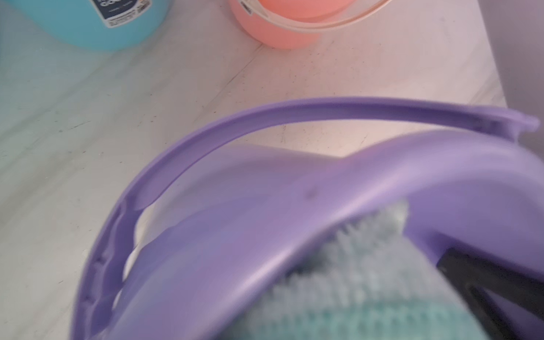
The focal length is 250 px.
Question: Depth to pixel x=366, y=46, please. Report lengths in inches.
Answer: around 16.2 inches

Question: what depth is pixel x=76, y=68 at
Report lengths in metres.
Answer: around 0.306 metres

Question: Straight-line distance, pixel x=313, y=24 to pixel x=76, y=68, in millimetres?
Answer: around 298 millimetres

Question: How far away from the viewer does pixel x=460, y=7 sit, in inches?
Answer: around 18.6 inches

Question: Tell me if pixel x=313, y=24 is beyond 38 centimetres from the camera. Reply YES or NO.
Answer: NO

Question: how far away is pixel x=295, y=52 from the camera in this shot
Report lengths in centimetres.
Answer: around 37.9 centimetres

